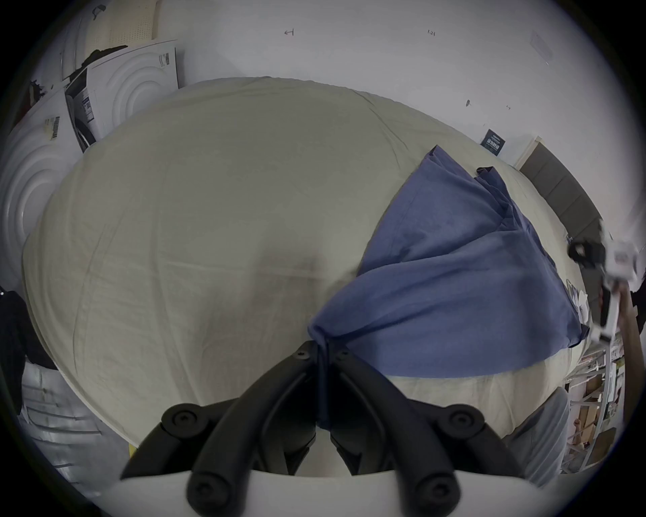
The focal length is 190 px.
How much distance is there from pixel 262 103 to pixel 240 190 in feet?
1.040

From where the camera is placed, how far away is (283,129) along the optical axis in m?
0.250

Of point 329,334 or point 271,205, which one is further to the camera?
point 271,205

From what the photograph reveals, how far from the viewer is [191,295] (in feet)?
0.375

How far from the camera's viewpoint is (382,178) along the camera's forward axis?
0.711ft

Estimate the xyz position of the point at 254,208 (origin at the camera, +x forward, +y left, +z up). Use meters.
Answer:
(0.160, 0.061, 0.045)

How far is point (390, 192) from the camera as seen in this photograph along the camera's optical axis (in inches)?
8.04

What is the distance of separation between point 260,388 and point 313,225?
129mm

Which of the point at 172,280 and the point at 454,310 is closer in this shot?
the point at 172,280

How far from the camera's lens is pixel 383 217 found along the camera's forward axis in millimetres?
182

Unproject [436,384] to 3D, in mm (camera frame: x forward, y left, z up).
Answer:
(116, -93, -102)

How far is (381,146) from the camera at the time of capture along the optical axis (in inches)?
10.59

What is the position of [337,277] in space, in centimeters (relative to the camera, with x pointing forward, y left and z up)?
(14.1, -1.1, -1.4)

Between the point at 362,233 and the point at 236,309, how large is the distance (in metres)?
0.120

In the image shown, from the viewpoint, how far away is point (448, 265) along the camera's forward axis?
0.160 m

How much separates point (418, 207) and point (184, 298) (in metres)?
0.246

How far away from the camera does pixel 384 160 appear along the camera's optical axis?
0.243 m

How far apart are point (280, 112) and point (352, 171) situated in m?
0.228

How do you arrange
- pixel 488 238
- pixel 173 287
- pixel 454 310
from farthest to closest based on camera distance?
1. pixel 488 238
2. pixel 454 310
3. pixel 173 287

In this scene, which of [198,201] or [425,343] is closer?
[425,343]

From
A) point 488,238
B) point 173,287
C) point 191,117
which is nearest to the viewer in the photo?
point 173,287

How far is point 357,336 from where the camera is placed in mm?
124

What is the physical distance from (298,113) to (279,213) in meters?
0.278
